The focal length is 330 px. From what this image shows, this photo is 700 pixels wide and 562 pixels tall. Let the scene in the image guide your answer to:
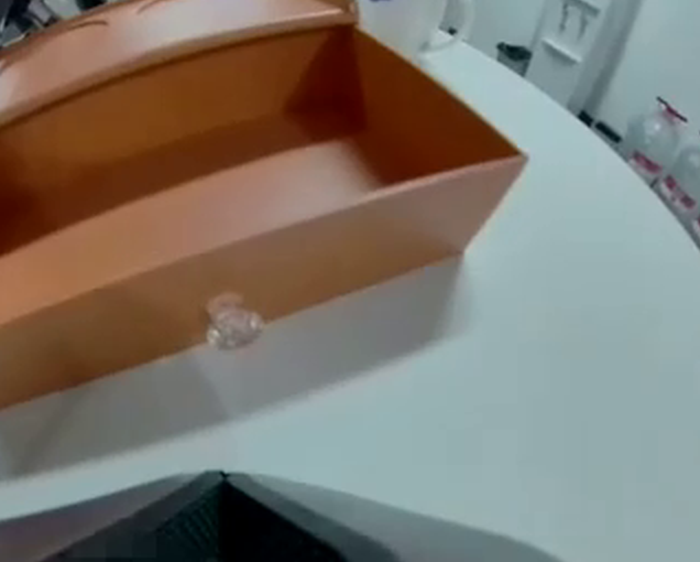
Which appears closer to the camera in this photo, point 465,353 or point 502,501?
point 502,501

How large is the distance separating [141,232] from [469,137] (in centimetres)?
16.7

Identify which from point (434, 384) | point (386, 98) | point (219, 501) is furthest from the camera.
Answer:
point (386, 98)

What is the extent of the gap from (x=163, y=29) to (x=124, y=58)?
4.1cm

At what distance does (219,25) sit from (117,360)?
18.1cm

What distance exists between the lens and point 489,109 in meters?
0.27

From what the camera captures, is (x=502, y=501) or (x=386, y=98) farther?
(x=386, y=98)

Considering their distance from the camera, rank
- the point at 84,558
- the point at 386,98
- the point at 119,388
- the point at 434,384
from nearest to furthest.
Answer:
1. the point at 84,558
2. the point at 119,388
3. the point at 434,384
4. the point at 386,98

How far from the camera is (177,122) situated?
0.17m

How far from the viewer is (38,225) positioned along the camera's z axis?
0.13 metres

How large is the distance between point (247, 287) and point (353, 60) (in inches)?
6.36

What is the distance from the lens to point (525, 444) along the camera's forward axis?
14.1 centimetres

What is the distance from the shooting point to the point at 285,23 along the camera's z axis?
0.502ft

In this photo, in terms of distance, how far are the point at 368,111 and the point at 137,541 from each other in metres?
0.23

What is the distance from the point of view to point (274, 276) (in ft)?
0.40

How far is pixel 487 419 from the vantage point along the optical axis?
0.14m

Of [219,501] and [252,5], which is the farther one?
[252,5]

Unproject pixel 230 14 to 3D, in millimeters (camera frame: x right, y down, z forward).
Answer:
(-56, -157, 158)

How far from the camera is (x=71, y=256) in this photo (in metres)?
0.13

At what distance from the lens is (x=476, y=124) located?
15.2cm

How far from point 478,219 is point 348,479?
13.2 centimetres

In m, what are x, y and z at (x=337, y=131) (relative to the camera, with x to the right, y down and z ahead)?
(-0.004, -0.094, 0.206)

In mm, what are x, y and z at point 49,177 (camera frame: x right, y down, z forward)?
(-172, -69, 140)
